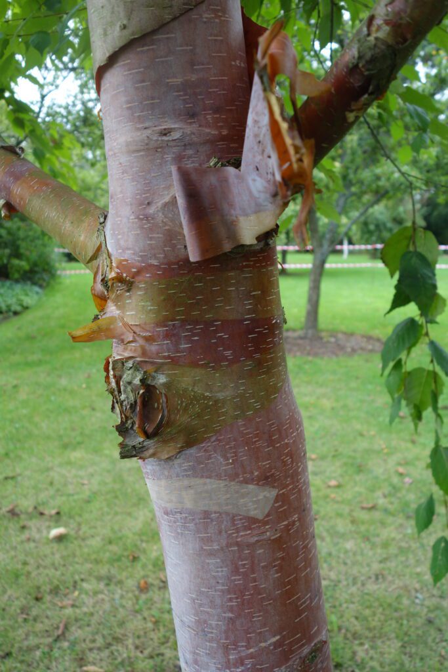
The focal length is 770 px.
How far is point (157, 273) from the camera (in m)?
0.666
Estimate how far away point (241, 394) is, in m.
0.673
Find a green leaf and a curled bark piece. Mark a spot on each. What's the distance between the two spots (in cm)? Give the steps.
Green leaf: at (418, 280), depth: about 79.5 cm
Curled bark piece: at (262, 163), depth: about 63.4 cm
Offset across the image: about 18.8 cm
Depth offset = 79.5 - 63.4 = 16.1 cm
Straight-line distance = sqrt(offset across the image^2 + depth offset^2) = sqrt(18.8^2 + 16.1^2) = 24.8 cm
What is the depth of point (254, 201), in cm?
64.0
